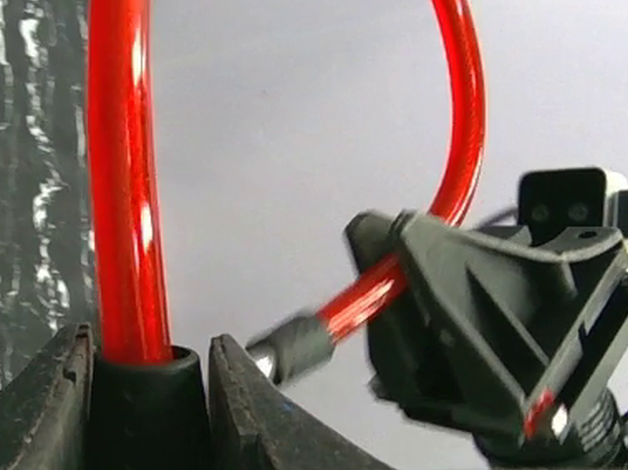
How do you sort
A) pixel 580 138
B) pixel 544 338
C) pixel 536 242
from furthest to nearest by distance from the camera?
1. pixel 580 138
2. pixel 536 242
3. pixel 544 338

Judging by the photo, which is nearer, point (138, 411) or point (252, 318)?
point (138, 411)

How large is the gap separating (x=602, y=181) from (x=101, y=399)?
0.285 metres

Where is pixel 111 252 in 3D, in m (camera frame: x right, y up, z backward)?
(-0.038, -0.003, -0.130)

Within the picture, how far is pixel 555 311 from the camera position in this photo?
286 mm

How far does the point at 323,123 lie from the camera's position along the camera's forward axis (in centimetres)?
82.7

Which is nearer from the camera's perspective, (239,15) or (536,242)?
(536,242)

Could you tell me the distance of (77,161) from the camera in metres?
0.645

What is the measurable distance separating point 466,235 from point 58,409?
180 mm

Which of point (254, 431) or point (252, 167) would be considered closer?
point (254, 431)

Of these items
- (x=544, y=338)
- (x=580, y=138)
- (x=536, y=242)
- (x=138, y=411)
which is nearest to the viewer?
(x=138, y=411)

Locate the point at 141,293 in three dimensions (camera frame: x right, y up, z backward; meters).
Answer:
(-0.032, -0.011, -0.130)

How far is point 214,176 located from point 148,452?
0.730 meters

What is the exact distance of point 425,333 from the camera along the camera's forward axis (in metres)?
0.267

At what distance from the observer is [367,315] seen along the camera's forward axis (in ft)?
0.788

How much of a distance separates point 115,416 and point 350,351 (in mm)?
698

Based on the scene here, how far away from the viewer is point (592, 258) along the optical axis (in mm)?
300

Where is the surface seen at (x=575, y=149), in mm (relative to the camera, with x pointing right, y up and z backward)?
(259, 86, -800)

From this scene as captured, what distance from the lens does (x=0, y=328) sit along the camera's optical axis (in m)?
0.477

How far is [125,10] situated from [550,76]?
73.6 centimetres

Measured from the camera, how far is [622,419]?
316 mm

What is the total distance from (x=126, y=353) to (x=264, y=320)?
2.293 ft

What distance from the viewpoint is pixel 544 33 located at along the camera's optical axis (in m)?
0.810
